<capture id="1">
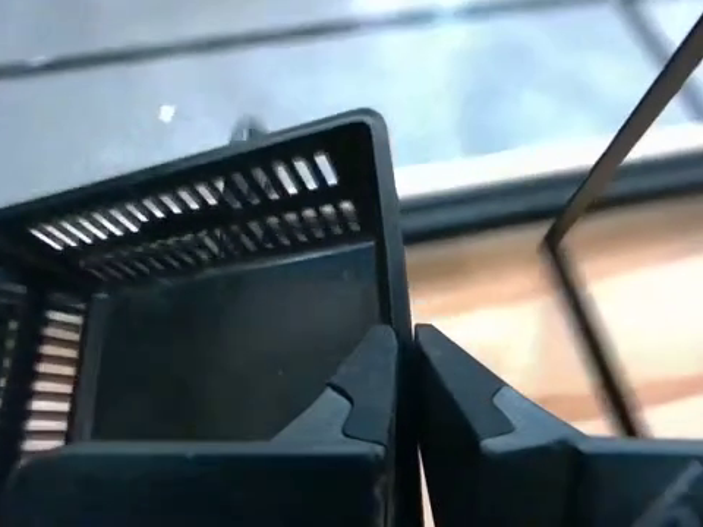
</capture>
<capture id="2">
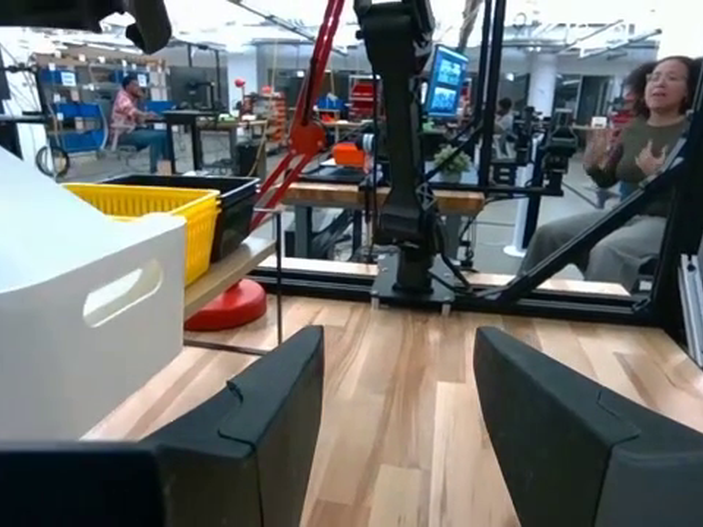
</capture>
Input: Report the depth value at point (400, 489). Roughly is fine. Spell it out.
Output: thirty-eight centimetres
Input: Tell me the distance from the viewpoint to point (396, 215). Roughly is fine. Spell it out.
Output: sixty-nine centimetres
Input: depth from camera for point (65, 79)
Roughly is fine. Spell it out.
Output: three hundred ninety-nine centimetres
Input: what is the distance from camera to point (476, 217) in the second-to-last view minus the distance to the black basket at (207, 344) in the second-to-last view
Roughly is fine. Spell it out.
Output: seven centimetres
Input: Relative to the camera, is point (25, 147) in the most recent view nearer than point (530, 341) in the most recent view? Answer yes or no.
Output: no
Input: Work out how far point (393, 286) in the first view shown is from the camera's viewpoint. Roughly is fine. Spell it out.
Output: eleven centimetres
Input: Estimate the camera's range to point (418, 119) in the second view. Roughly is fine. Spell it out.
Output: sixty-three centimetres
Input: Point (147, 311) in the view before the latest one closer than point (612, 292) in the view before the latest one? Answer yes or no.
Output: yes
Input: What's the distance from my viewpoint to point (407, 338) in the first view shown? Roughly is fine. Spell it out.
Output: ten centimetres
